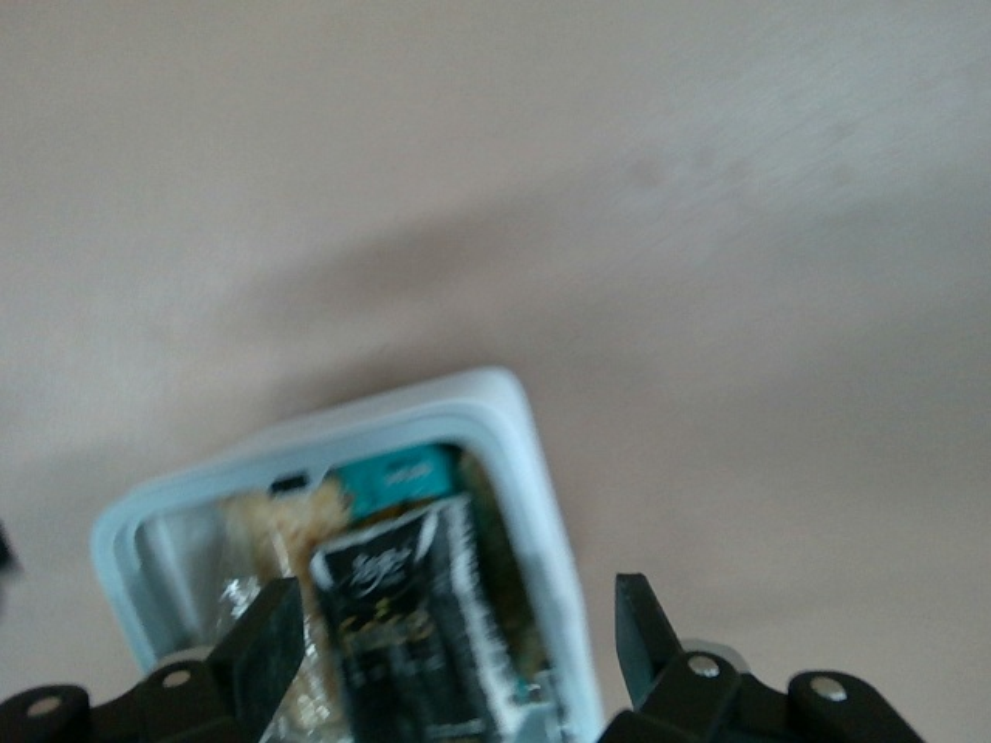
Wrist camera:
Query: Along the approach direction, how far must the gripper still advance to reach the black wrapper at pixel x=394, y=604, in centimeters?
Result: Roughly 2 cm ahead of the tips.
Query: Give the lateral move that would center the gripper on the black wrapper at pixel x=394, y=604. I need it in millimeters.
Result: For the black wrapper at pixel x=394, y=604: 22 mm to the left.
